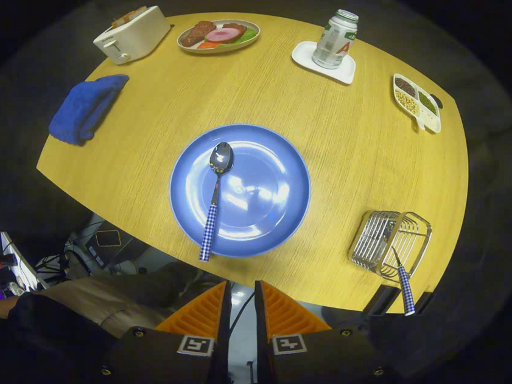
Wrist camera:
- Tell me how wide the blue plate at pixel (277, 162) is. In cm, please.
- 20.4 cm
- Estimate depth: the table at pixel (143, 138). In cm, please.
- 31.3 cm
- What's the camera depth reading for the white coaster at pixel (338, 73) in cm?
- 29.1 cm
